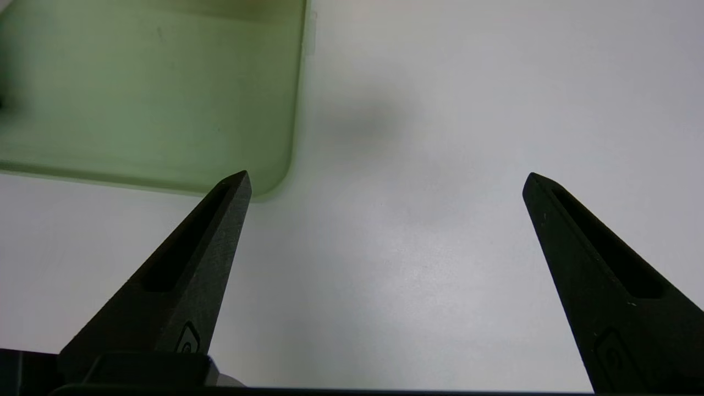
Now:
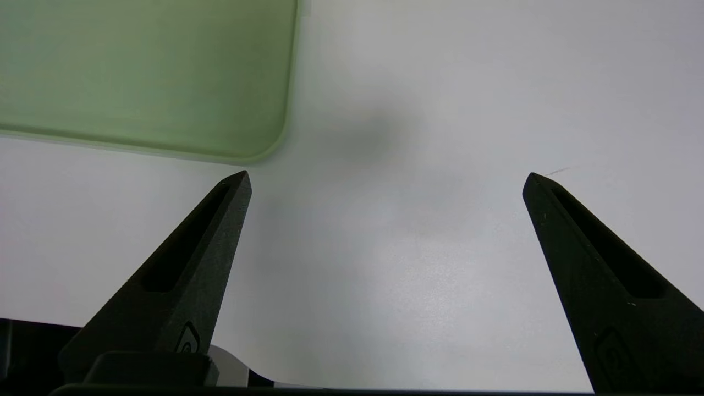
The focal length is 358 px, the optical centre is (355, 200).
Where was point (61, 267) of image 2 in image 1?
[73, 300]
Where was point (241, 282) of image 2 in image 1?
[249, 314]
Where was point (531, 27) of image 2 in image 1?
[532, 66]
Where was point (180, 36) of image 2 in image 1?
[185, 75]
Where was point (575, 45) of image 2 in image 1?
[574, 84]
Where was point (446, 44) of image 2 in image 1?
[449, 83]
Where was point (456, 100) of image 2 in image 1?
[458, 137]
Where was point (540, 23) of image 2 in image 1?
[540, 62]
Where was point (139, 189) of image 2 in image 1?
[148, 225]
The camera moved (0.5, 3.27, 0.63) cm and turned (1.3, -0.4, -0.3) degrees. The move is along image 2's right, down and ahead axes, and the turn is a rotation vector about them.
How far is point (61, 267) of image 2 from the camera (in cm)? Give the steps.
Match in image 1: (73, 300)
Lens distortion: small
Without the rotation = (73, 300) rotated by (-1.3, 0.4, 0.3) degrees = (75, 307)
Disparity in y = 307 - 267 = 40 px
Pixels from centre = 307 - 200 = 107 px
Depth = (focal length × move down - pixels from centre × move ahead) / disparity = (358 × 3.27 - 107 × 0.63) / 40 = (1170.66 - 67.41) / 40 = 1103.25 / 40 = 27.6 cm
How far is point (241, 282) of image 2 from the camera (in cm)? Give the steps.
Match in image 1: (249, 314)
Lens distortion: small
Without the rotation = (249, 314) rotated by (-1.3, 0.4, 0.3) degrees = (250, 322)
Disparity in y = 322 - 282 = 40 px
Pixels from centre = 322 - 200 = 122 px
Depth = (focal length × move down - pixels from centre × move ahead) / disparity = (358 × 3.27 - 122 × 0.63) / 40 = (1170.66 - 76.86) / 40 = 1093.8 / 40 = 27.3 cm
